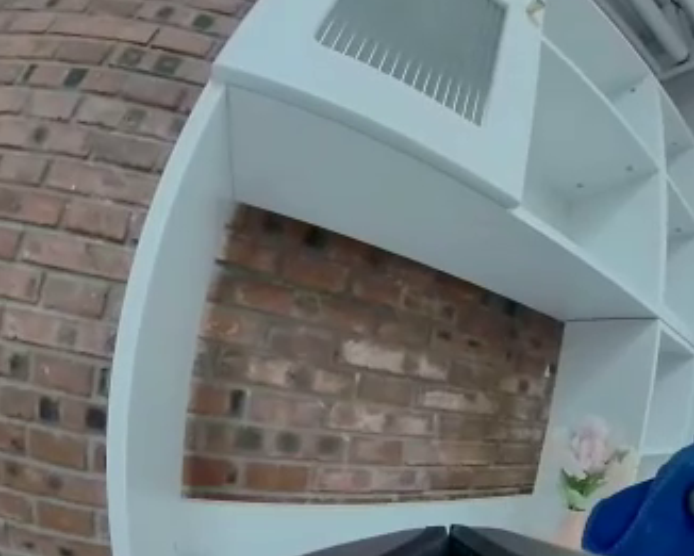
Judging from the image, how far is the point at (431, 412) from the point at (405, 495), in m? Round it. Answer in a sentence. The Euclidean distance from the point at (431, 412) to the point at (405, 495) measures 0.18 metres.
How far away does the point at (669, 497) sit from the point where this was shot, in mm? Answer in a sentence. The point at (669, 497) is at a depth of 108 millimetres.
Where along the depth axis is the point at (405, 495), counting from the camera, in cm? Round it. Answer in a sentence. The z-distance from the camera to the point at (405, 495) is 54 centimetres.
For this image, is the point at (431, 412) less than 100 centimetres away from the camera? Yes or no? Yes.
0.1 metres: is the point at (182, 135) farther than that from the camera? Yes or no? Yes.
